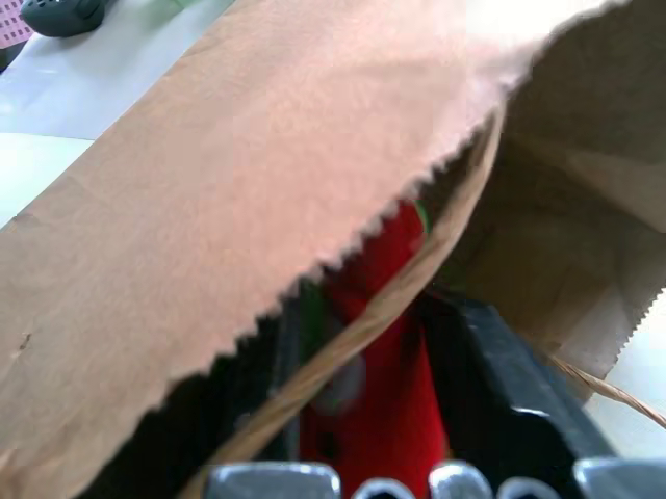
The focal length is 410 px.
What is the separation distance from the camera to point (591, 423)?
0.06 metres

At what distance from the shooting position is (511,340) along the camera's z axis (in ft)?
0.21

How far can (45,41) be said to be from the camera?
1.316 ft

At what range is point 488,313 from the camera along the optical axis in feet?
0.23

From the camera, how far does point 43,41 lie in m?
0.40

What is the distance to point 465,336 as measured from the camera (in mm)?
66
